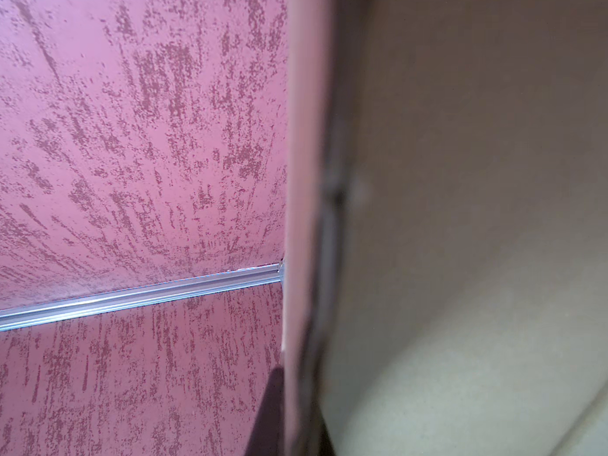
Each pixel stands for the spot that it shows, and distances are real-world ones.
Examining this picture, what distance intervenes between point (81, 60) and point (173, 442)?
65.8 centimetres

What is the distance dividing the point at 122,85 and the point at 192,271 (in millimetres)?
496

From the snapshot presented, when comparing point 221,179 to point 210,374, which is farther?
point 210,374

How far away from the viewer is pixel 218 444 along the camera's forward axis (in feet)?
2.014

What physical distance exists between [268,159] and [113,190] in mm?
201

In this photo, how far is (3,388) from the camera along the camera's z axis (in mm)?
557

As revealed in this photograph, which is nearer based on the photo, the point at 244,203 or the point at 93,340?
the point at 244,203

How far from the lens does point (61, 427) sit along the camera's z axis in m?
0.558

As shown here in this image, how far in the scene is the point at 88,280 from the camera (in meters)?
0.566

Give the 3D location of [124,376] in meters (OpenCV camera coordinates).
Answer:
(-0.386, 0.297, 0.619)

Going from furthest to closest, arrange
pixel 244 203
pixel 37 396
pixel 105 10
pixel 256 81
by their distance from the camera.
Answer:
pixel 37 396 → pixel 244 203 → pixel 256 81 → pixel 105 10

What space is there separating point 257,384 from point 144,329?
28.6cm

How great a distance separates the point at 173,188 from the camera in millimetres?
388

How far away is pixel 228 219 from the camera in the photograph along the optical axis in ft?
1.664

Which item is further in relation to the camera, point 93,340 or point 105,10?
point 93,340

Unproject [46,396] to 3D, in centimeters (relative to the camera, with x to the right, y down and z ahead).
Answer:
(-51.8, 31.7, 57.0)

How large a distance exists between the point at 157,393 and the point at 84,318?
23.2cm

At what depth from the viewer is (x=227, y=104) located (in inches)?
11.57

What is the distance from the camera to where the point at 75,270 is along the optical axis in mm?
512

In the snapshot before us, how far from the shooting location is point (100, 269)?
21.26 inches

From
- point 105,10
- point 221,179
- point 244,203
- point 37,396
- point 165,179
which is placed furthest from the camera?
point 37,396

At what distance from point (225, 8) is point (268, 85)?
0.081 m

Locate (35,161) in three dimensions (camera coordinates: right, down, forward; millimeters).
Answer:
(-278, -64, 283)
